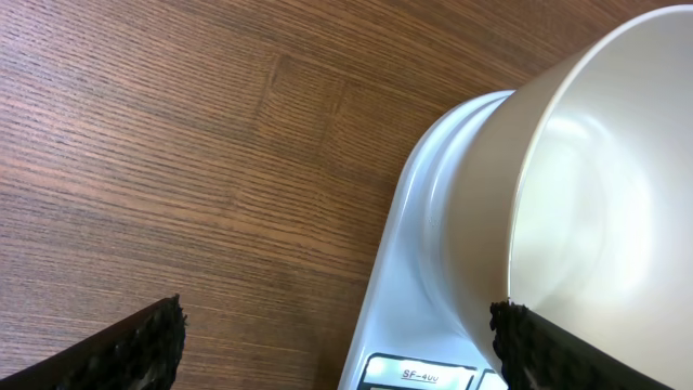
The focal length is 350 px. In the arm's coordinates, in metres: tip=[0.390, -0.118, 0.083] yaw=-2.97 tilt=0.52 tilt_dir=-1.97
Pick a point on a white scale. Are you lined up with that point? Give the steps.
White scale: at (413, 351)
Where the gripper would land: (292, 255)
Offset right in the picture ≈ 0.059 m
Offset up in the picture ≈ -0.050 m
Picture right, in the arm's axes = (cos(yaw), sin(yaw)) = (cos(-2.97), sin(-2.97)) = (-0.985, -0.171)
Picture up, in the arm's axes = (-sin(yaw), cos(yaw)) = (0.171, -0.985)
Move = offset right × picture right + offset up × picture up = 0.059 × (-0.985, -0.171) + (-0.050) × (0.171, -0.985) = (-0.067, 0.039) m
Goal = tip + move = (0.390, -0.118) + (-0.067, 0.039) = (0.323, -0.079) m
Length of the move = √((-0.067)² + 0.039²) = 0.078 m
Lined up (within 0.02 m)? 0.078 ≥ 0.02, so no
